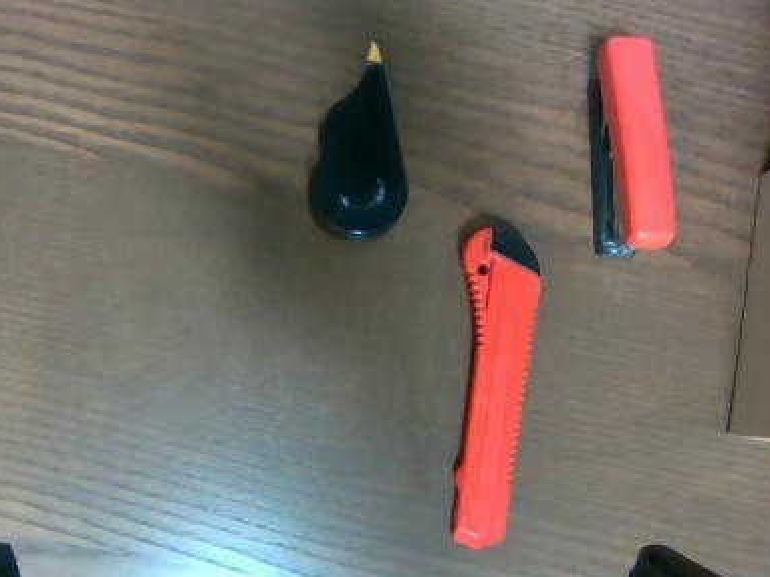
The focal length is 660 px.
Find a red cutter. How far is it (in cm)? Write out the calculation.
Location: (498, 259)
Edge pixels: (491, 544), (503, 223)
Size in the image = √((503 − 491)² + (544 − 223)²) = 321 px
True size ≈ 15.0 cm
Depth = focal length × true size / size in the image = 660 × 15.0 / 321 = 30.8 cm
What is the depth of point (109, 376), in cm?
31.2
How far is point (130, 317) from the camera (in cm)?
31.4
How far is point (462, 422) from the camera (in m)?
0.316
